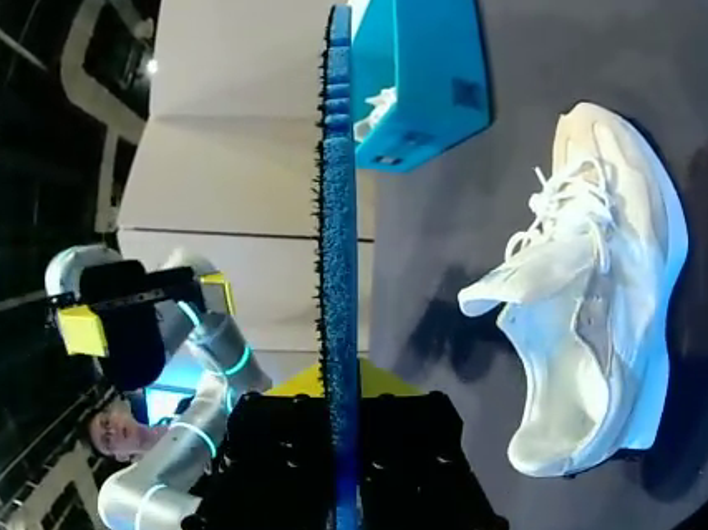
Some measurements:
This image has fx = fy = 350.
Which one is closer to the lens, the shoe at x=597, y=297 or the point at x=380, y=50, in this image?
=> the shoe at x=597, y=297
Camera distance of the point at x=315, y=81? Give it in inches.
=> 71.3 in
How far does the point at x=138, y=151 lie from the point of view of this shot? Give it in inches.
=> 64.1 in
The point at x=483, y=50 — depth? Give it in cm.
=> 41.9 cm
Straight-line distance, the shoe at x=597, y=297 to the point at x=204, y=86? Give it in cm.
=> 211.5 cm
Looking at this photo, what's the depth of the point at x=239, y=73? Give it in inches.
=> 67.2 in
